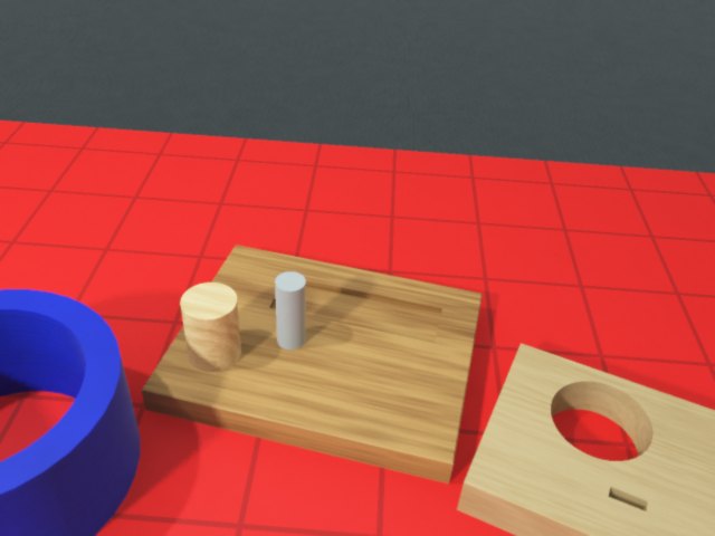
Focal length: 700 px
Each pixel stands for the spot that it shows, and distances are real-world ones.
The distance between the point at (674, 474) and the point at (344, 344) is 141 millimeters.
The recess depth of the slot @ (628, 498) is 6 millimeters.
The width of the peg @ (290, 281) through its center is 13 millimeters.
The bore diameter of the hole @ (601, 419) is 40 millimeters.
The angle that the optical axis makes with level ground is 39 deg.
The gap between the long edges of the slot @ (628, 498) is 5 millimeters.
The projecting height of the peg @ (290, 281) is 34 millimeters.
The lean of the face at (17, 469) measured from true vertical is 90 deg.
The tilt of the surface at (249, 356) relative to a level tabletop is 0 deg.
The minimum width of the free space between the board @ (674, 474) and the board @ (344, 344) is 7 millimeters.
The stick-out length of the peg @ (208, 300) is 31 millimeters.
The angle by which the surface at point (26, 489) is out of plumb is 1 deg.
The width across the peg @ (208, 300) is 23 millimeters.
